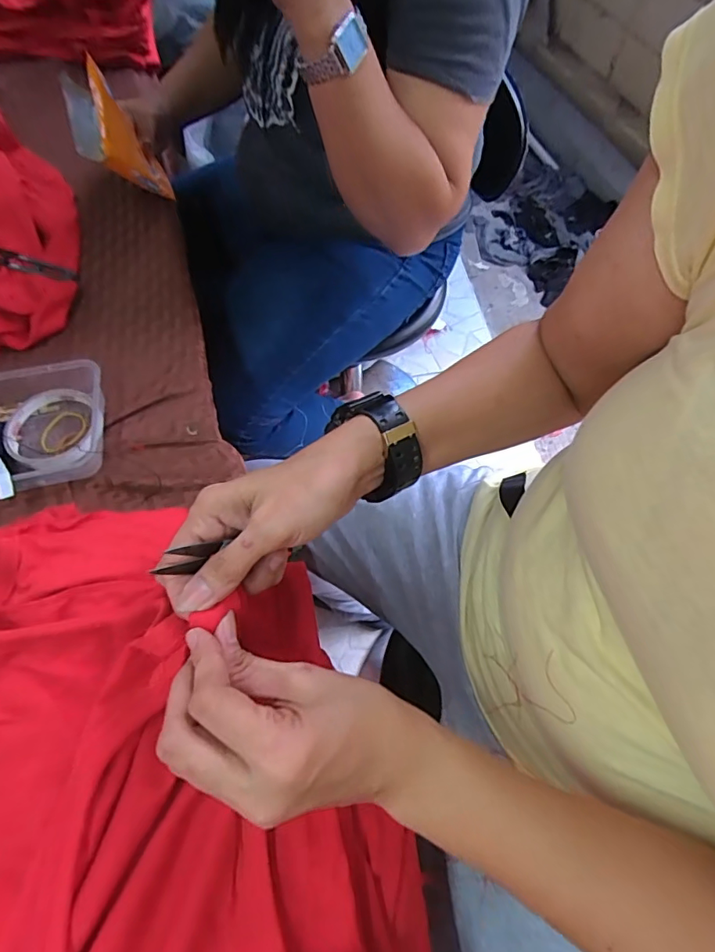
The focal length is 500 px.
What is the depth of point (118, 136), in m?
0.519
